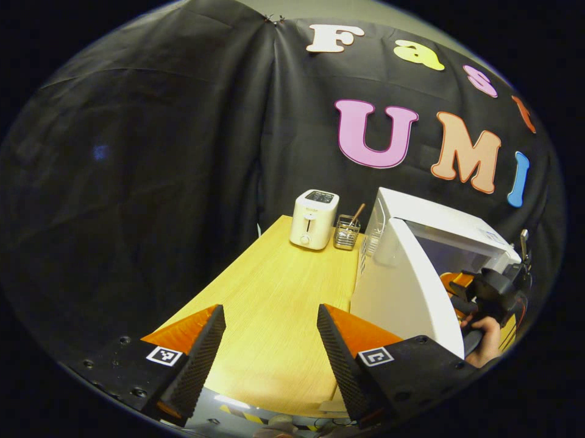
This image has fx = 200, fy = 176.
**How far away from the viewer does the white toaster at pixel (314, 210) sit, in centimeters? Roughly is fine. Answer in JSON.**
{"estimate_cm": 55}

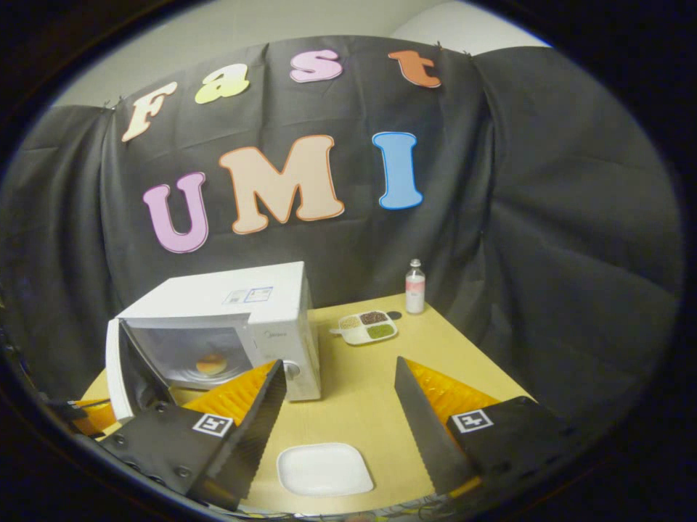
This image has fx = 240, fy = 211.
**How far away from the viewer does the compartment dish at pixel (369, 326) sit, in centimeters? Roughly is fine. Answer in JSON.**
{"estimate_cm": 66}

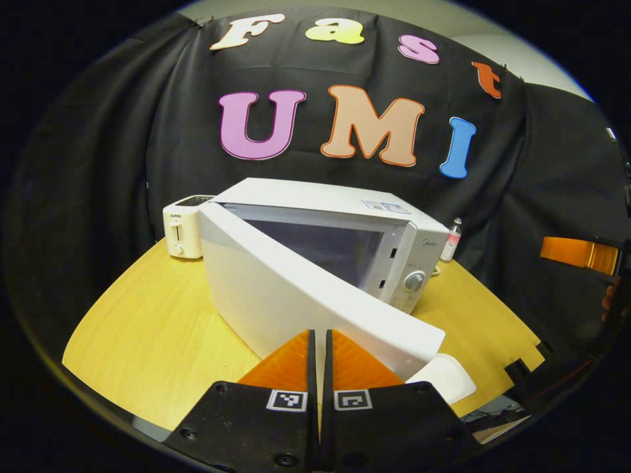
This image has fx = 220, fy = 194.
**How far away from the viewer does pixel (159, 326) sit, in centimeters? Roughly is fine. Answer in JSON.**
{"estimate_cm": 29}

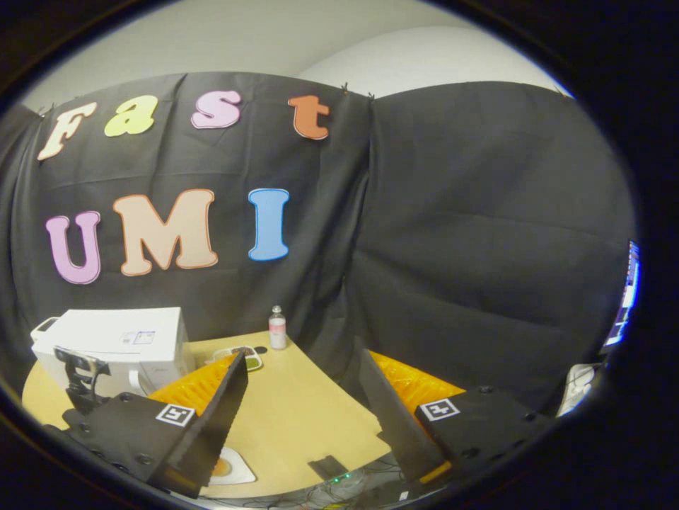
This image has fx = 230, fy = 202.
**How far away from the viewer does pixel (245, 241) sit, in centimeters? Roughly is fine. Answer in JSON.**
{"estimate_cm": 77}

